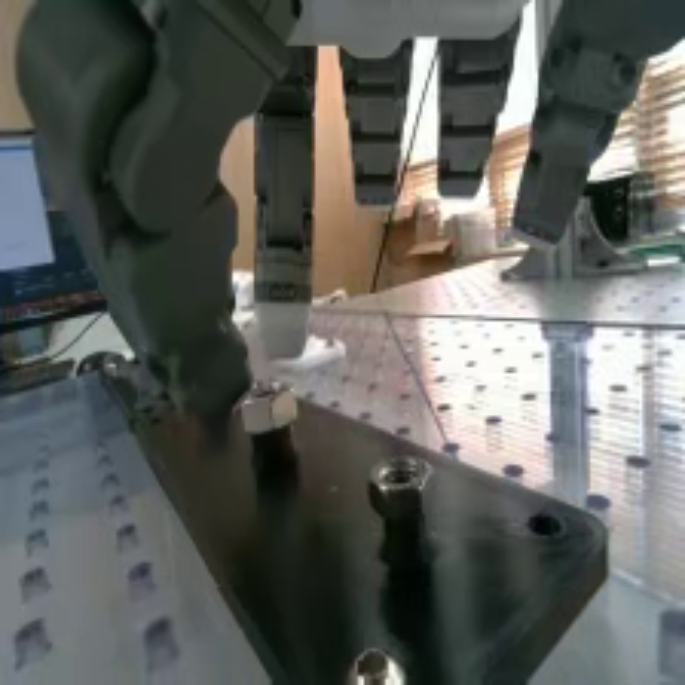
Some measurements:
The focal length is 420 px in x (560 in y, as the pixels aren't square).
Give me the range from the camera to the larger nut at (270, 408).
A) 308 mm
B) 461 mm
C) 137 mm
D) 205 mm
Answer:
C
How far is the smaller nut at (402, 478) from where the picture was taken?
A) 90 mm
B) 59 mm
C) 39 mm
Answer:
A
Looking at this photo, what's the depth of the spot at (310, 350)?
A) 285 mm
B) 60 mm
C) 621 mm
D) 131 mm
Answer:
A
Tell me the distance from the viewpoint to the spot at (460, 603).
A) 143 mm
B) 264 mm
C) 487 mm
D) 77 mm
Answer:
D
From the camera's point of view, is the spot at (227, 585) more than 200 mm away?
A) No
B) Yes
Answer:
A
Please estimate how far the larger nut at (270, 408) lies from the spot at (227, 585).
A) 130 mm
B) 80 mm
C) 49 mm
Answer:
C
